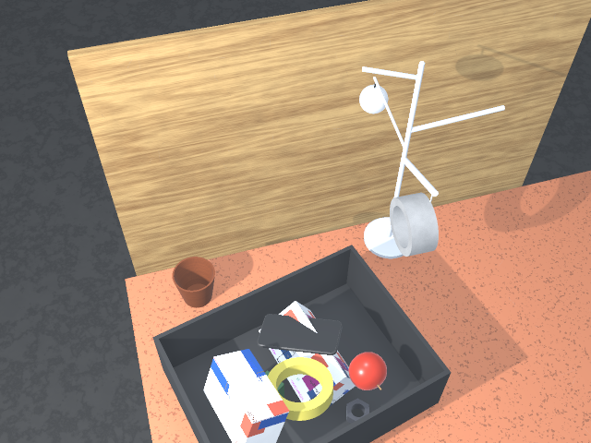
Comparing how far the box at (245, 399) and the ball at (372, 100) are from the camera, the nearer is the box.
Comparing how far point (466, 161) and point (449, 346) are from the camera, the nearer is point (449, 346).
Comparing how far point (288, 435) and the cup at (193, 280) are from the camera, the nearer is point (288, 435).
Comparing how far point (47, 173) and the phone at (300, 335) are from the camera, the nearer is the phone at (300, 335).
